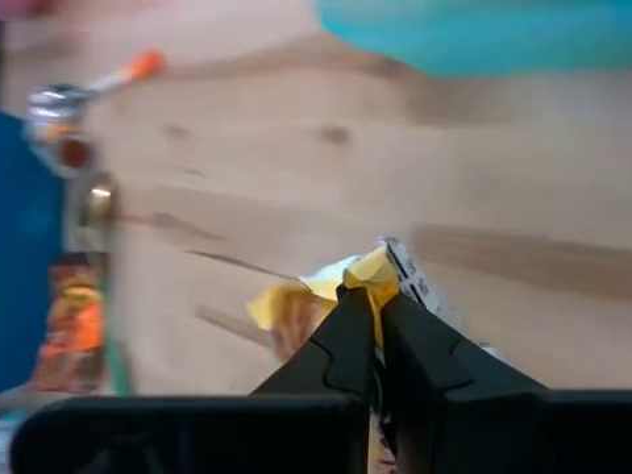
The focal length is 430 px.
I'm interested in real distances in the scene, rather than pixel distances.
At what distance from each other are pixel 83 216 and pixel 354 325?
1.269ft

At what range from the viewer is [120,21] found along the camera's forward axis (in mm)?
367

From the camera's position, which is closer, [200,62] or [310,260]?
[310,260]

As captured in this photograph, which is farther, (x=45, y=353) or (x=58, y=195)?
(x=58, y=195)

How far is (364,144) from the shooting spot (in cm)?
21.9

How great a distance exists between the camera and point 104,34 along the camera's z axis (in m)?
0.382

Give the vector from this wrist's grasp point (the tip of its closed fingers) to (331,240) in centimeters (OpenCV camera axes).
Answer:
(-0.8, -1.6, 12.3)

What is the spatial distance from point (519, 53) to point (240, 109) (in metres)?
0.168

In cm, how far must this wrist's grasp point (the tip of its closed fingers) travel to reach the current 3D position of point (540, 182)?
10.3

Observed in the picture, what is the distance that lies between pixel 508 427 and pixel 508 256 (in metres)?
0.144

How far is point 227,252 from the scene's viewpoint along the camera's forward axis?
28.2cm

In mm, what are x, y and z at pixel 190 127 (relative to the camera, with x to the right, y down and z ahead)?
(-88, -78, 307)

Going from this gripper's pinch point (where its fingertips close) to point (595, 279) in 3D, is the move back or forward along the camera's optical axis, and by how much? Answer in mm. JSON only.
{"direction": "forward", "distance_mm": 47}

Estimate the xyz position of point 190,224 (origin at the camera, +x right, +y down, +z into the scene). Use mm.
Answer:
(-88, -9, 307)

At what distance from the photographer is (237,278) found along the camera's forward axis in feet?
0.904

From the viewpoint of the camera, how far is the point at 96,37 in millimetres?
390

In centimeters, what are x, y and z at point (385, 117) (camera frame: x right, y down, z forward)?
(3.5, -5.9, 21.2)

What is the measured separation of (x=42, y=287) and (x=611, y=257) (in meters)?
0.432

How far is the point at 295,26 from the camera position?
24.8cm

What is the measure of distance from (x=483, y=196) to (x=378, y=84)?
0.079 metres

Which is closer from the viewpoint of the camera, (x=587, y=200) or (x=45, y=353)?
(x=587, y=200)

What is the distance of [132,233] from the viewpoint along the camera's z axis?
0.352m

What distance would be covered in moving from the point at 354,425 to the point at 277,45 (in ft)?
0.847

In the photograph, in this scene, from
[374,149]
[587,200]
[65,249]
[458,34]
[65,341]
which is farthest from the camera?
[65,249]

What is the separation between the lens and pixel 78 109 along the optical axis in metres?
0.401

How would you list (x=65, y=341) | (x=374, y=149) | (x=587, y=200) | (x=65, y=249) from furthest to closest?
(x=65, y=249) > (x=65, y=341) > (x=374, y=149) > (x=587, y=200)

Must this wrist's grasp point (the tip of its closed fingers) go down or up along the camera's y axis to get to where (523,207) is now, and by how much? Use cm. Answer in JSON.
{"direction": "up", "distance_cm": 3.0}
